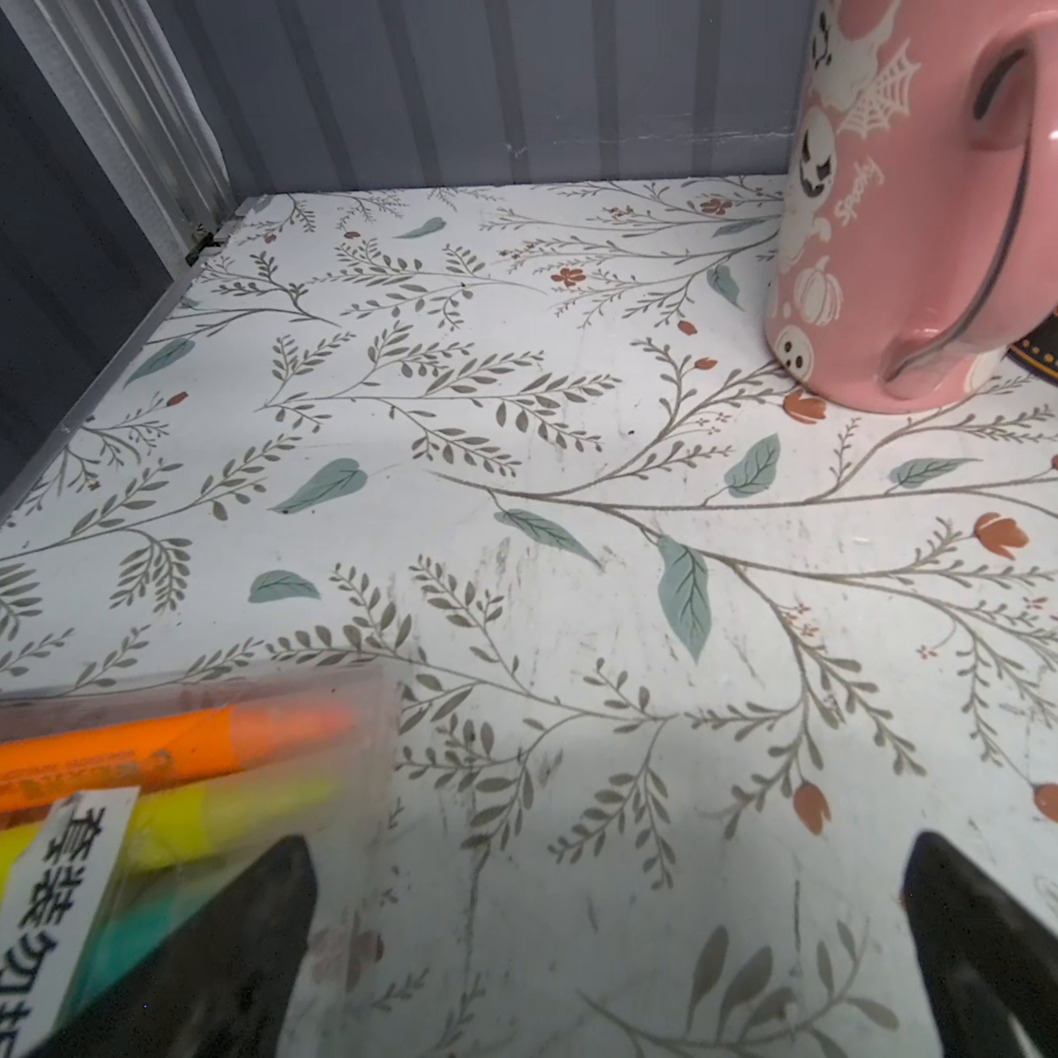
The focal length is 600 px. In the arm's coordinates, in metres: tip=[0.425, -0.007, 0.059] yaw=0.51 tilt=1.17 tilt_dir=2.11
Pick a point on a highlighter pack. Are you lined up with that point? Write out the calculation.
Highlighter pack: pixel (52, 875)
Where the gripper would land, going straight down: (618, 926)
Gap right in the image ~ -0.115 m
Gap up in the image ~ 0.007 m
Image right, in the arm's axes = (cos(yaw), sin(yaw)) = (cos(0.51), sin(0.51)) = (0.873, 0.488)
Image up, in the arm's axes = (-sin(yaw), cos(yaw)) = (-0.488, 0.873)
Move = gap right * image right + gap up * image up = -0.115 * (0.873, 0.488) + 0.007 * (-0.488, 0.873) = (-0.104, -0.050) m
New position = tip + move = (0.425, -0.007) + (-0.104, -0.050) = (0.321, -0.057) m
Length of the move = sqrt((-0.104)**2 + (-0.050)**2) = 0.115 m
Lined up (within 0.02 m)? 0.115 >= 0.02, so no
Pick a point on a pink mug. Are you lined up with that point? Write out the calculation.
Pink mug: pixel (963, 145)
Where the gripper would land, going straight down: (618, 926)
Gap right in the image ~ 0.093 m
Gap up in the image ~ 0.139 m
Image right, in the arm's axes = (cos(yaw), sin(yaw)) = (cos(0.51), sin(0.51)) = (0.873, 0.488)
Image up, in the arm's axes = (-sin(yaw), cos(yaw)) = (-0.488, 0.873)
Move = gap right * image right + gap up * image up = 0.093 * (0.873, 0.488) + 0.139 * (-0.488, 0.873) = (0.013, 0.167) m
New position = tip + move = (0.425, -0.007) + (0.013, 0.167) = (0.438, 0.160) m
Length of the move = sqrt(0.013**2 + 0.167**2) = 0.168 m
Lined up (within 0.02 m)? 0.168 >= 0.02, so no
